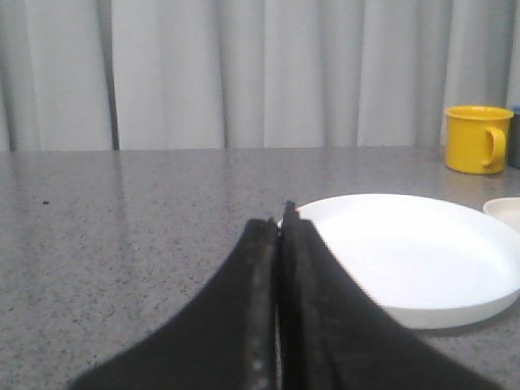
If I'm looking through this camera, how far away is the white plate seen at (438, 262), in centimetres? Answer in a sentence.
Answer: From the lens, the white plate seen at (438, 262) is about 38 cm away.
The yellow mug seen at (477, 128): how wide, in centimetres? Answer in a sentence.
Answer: To grasp the yellow mug seen at (477, 128), the gripper must open about 7 cm.
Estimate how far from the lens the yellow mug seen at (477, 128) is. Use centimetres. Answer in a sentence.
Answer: Looking through the camera, the yellow mug seen at (477, 128) is about 57 cm away.
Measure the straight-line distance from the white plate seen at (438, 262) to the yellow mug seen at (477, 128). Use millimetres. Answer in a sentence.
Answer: The straight-line distance between the white plate seen at (438, 262) and the yellow mug seen at (477, 128) is 241 mm.
